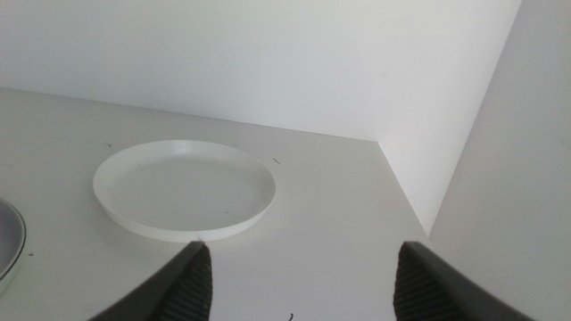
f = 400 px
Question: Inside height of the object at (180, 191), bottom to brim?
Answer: 17 millimetres.

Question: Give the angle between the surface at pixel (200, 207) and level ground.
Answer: 1°.

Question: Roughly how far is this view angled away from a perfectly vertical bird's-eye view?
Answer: 64°.

